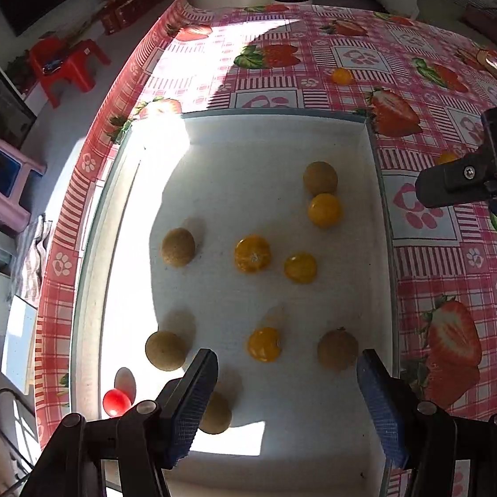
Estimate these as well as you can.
Someone wants to drag the small red cherry tomato located at (116,402) to the yellow fruit located at (300,267). Do they drag it right or left in the picture? -> Right.
Which direction, right or left, gets the larger ribbed orange fruit located at (252,254) over to the small red cherry tomato located at (116,402)? -> Left.
I'm trying to figure out the layout here. Is the yellow fruit located at (300,267) on the left or the right of the round brown fruit located at (217,414) in the photo? -> Right.
I need the small red cherry tomato located at (116,402) at the shallow white rectangular tray located at (371,168). Do I move it left or right in the picture? -> Right.
Is the small yellow-orange fruit located at (265,345) less than 2in wide? True or false? -> True.
Judging by the photo, is the shallow white rectangular tray located at (371,168) more to the left or more to the right than the small yellow-orange fruit located at (265,345)? -> Right.
On the screen, to get to the yellow fruit located at (300,267), which vertical direction does the small red cherry tomato located at (116,402) need to take? -> Up.
